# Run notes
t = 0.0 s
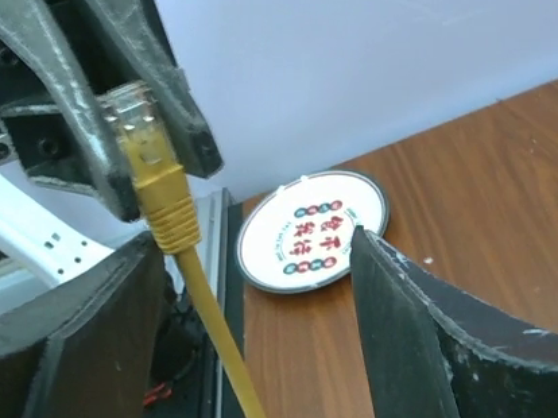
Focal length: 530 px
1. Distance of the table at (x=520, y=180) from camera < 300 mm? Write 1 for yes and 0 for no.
0
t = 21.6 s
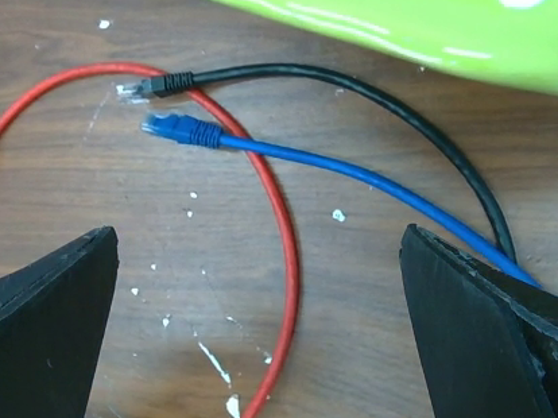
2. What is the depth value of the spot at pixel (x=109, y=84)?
Roughly 309 mm.
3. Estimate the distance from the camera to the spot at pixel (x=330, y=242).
Roughly 267 mm.
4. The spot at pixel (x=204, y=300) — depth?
Roughly 292 mm.
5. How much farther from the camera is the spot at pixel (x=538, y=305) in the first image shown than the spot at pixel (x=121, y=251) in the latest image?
175 mm.
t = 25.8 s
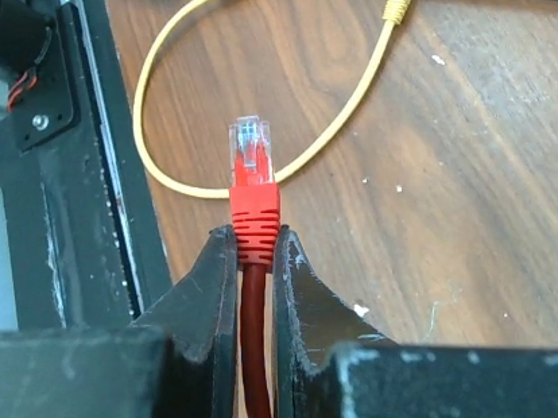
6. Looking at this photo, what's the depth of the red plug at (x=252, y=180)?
Roughly 145 mm.
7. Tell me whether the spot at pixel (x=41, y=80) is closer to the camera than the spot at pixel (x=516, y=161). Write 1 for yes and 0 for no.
0
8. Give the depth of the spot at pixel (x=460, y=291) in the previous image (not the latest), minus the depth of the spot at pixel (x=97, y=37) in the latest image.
-357 mm.
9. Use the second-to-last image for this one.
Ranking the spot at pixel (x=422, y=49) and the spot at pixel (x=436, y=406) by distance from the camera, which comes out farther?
The spot at pixel (x=436, y=406).
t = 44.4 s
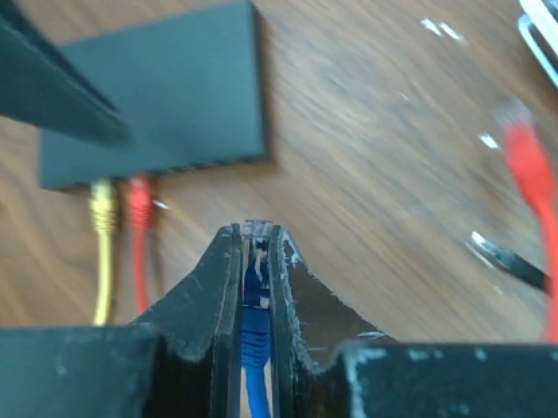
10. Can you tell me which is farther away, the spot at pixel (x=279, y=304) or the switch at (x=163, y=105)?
The switch at (x=163, y=105).
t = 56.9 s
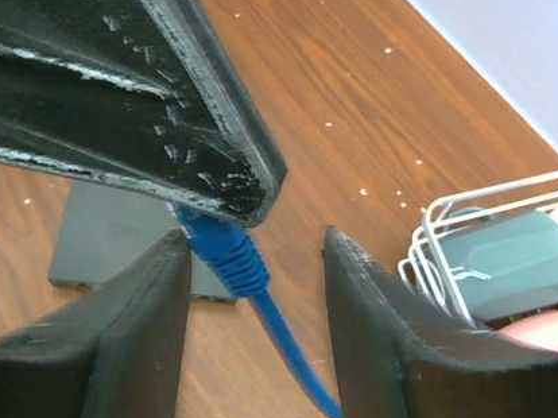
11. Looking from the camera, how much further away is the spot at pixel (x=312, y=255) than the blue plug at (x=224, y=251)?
Roughly 370 mm.
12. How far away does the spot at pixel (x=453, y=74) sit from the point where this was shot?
Roughly 623 mm.
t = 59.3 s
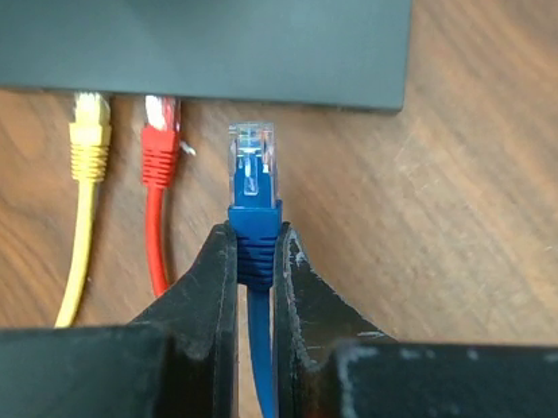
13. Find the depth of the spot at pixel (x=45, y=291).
Roughly 223 mm.
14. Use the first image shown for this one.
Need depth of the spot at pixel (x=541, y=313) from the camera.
Roughly 478 mm.
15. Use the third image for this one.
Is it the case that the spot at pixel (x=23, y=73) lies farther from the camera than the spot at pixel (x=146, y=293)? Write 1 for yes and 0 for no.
1
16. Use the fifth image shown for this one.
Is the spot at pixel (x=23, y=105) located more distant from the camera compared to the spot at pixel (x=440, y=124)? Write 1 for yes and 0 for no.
0
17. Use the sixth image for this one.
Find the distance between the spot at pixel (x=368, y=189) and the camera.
Roughly 203 mm.
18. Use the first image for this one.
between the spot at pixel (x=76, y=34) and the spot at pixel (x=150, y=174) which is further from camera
The spot at pixel (x=76, y=34).
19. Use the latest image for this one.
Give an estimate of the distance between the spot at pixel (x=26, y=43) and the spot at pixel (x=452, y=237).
Roughly 174 mm.
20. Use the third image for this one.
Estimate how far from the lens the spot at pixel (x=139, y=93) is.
Roughly 420 mm.
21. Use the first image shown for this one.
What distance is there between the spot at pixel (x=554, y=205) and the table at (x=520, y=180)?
Roughly 53 mm.
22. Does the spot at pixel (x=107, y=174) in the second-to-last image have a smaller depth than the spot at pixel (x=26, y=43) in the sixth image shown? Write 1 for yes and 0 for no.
1
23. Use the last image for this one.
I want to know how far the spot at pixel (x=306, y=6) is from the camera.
Roughly 175 mm.
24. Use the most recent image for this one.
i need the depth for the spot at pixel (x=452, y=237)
Roughly 201 mm.
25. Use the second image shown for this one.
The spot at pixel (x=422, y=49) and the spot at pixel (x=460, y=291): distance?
Roughly 54 mm.
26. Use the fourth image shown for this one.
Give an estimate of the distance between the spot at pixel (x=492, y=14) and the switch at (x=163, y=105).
Roughly 202 mm.
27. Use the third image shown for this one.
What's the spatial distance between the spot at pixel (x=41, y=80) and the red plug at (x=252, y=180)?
Roughly 397 mm.
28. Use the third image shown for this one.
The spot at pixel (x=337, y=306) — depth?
Roughly 92 mm.
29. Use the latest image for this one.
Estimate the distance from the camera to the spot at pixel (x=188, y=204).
Roughly 212 mm.
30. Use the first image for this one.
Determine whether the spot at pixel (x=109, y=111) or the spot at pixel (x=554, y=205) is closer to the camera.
The spot at pixel (x=109, y=111).
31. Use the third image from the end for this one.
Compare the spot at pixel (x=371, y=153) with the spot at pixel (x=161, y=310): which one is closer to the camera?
The spot at pixel (x=161, y=310).
